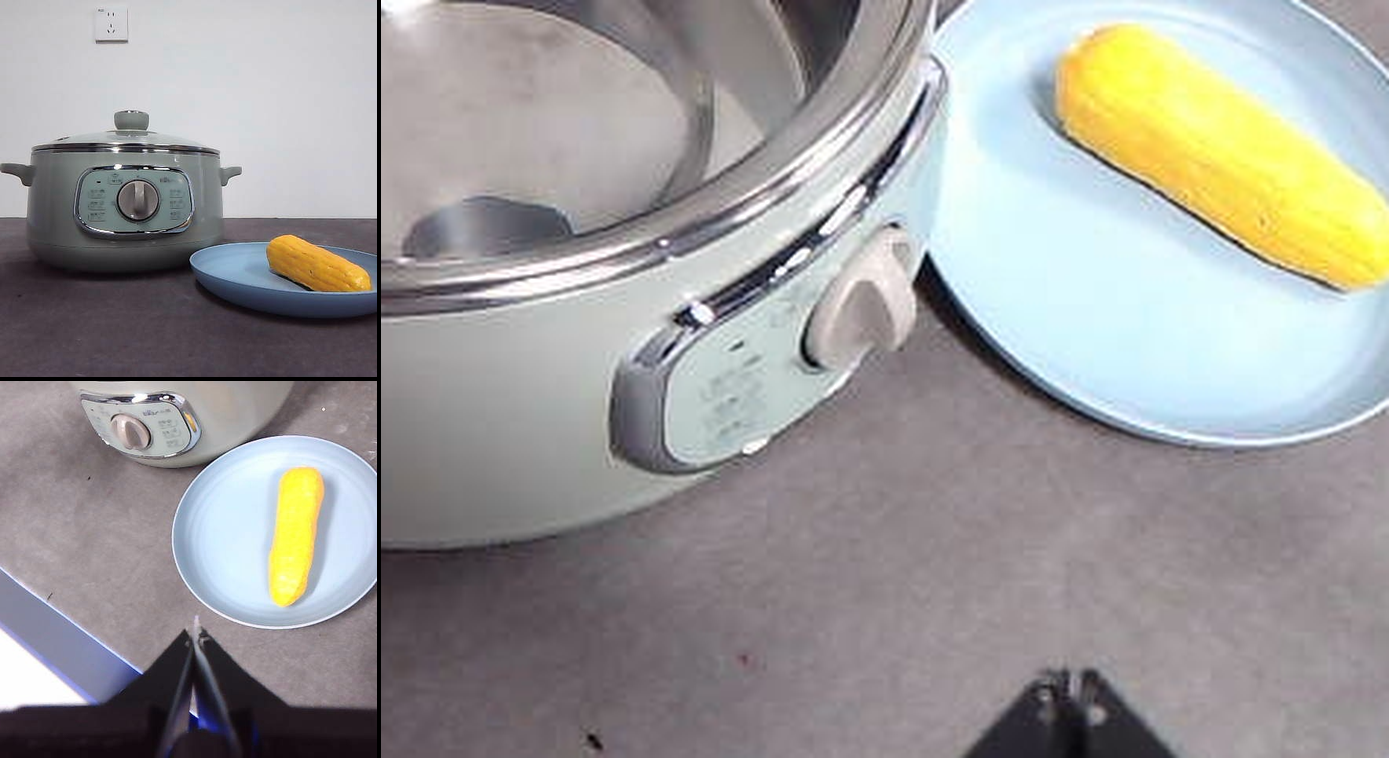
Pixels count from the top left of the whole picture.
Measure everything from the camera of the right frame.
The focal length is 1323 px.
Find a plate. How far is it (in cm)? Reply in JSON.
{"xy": [1136, 329], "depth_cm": 43.5}
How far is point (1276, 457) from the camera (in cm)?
43.4
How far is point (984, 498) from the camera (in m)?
0.40
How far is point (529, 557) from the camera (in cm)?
36.2
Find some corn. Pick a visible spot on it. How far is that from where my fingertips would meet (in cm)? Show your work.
Where the fingertips would meet: pixel (1068, 714), depth ~ 13.3 cm
Corn: pixel (1226, 159), depth ~ 44.3 cm
Forward = object depth - fingertip depth = 44.3 - 13.3 = 31.0 cm
Right of the fingertips ~ 5.3 cm
Down from the fingertips ~ -12.3 cm
Straight-line distance = sqrt(forward**2 + right**2 + down**2) = sqrt(31.0**2 + 5.3**2 + (-12.3)**2) = 33.8 cm
